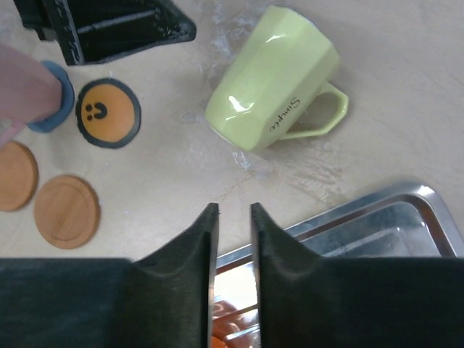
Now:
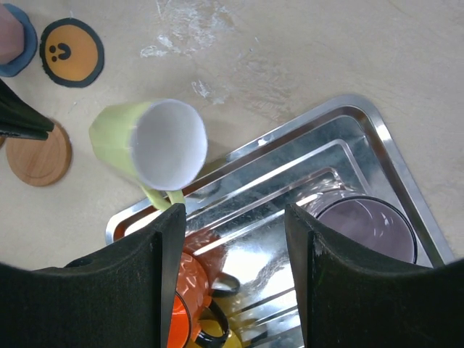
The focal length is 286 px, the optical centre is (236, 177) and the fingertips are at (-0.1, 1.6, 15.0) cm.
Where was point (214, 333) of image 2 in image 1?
out of view
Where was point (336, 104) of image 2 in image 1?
[393, 190]
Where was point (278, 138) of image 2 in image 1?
[327, 222]
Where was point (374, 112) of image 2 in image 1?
[437, 200]
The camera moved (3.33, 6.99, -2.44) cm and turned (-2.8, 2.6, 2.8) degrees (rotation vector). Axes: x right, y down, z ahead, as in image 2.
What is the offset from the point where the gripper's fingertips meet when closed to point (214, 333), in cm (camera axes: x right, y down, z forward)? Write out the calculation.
Match in image 1: out of view, so can't triangulate
Depth by eye: about 29.6 cm
Right of the camera: about -2.3 cm
Down from the camera: about 16.3 cm
From the fingertips = (right, down, depth) - fingertips = (-2.3, 16.3, 29.6) - (-0.1, 1.6, 15.0) = (-2.2, 14.7, 14.6) cm
Is that point where the fingertips would close? no
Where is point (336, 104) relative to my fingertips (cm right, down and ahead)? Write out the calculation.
Match in image 1: (393, 190)
Lens distortion: small
Without the rotation = (393, 190) rotated by (2.8, -2.6, -2.8) degrees = (377, 169)
Disparity in y = 169 - 104 = 65 px
Pixels from centre = 169 - 177 = -8 px
Depth = (focal length * move down - pixels from centre * move ahead) / disparity = (286 * 6.99 - (-8) * (-2.44)) / 65 = (1999.14 - 19.52) / 65 = 1979.62 / 65 = 30.5 cm
Right of the camera = (x - centre x) * depth / focal length = (336 - 236) * 30.5 / 286 = 10.7 cm
Down from the camera = (y - centre y) * depth / focal length = (104 - 177) * 30.5 / 286 = -7.8 cm
From the fingertips = (right, down, depth) - fingertips = (10.7, -7.8, 30.5) - (-0.1, 1.6, 15.0) = (10.8, -9.4, 15.5) cm
Is that point where the fingertips would close? no
